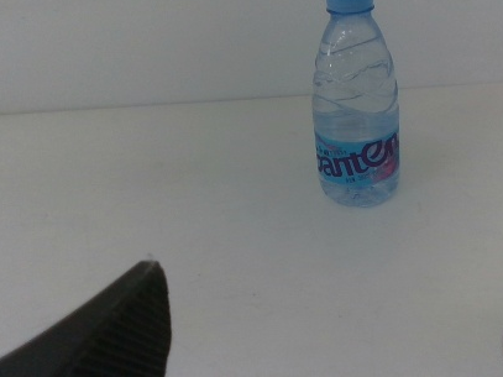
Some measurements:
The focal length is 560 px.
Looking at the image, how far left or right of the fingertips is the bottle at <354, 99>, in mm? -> Estimate: 24 millimetres right.
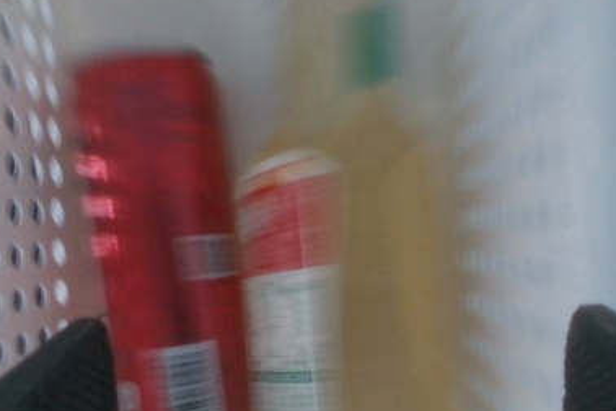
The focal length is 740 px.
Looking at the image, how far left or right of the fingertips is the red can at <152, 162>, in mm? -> Estimate: 58 millimetres left.
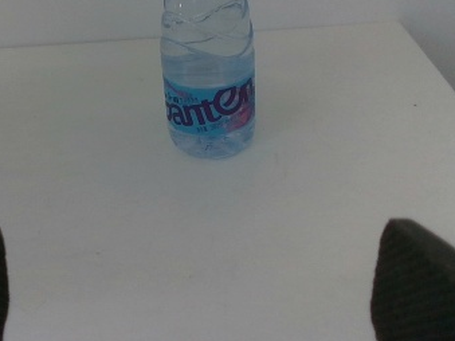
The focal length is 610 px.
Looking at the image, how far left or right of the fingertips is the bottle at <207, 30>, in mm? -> Estimate: 24 millimetres right.
